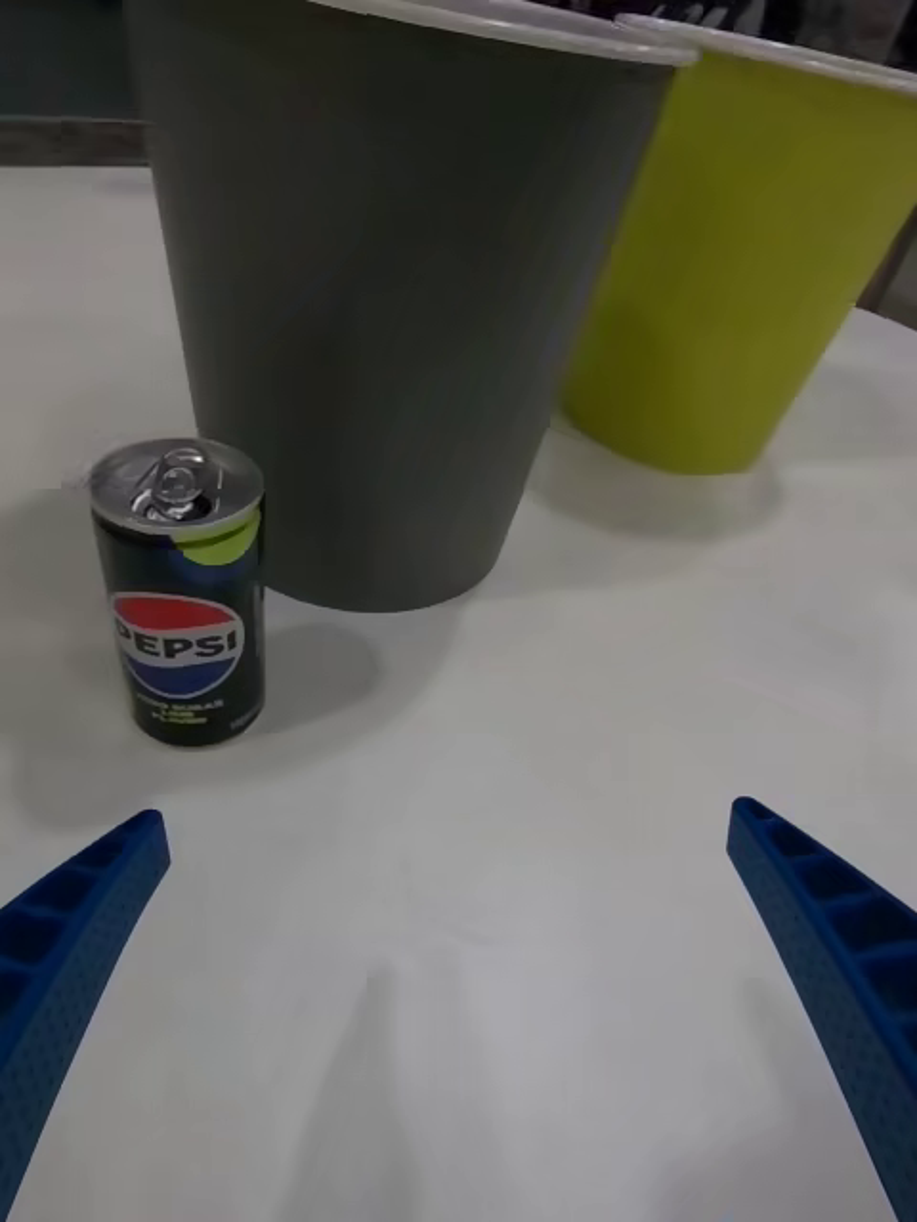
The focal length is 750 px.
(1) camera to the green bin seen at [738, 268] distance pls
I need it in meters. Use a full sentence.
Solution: The estimated depth of the green bin seen at [738, 268] from the camera is 0.408 meters.
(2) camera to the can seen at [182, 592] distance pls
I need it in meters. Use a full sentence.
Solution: The estimated depth of the can seen at [182, 592] from the camera is 0.230 meters.
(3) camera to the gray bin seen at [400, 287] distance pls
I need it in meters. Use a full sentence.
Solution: The estimated depth of the gray bin seen at [400, 287] from the camera is 0.244 meters.
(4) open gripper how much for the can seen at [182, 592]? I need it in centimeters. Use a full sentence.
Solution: The estimated width of the can seen at [182, 592] is 4.9 centimeters.
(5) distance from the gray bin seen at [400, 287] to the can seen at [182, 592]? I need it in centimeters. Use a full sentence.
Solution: The can seen at [182, 592] lies at a distance from the gray bin seen at [400, 287] of about 12.1 centimeters.
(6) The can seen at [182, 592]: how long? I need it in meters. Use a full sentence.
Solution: Based on the photo, the length of the can seen at [182, 592] is estimated at 0.111 meters.
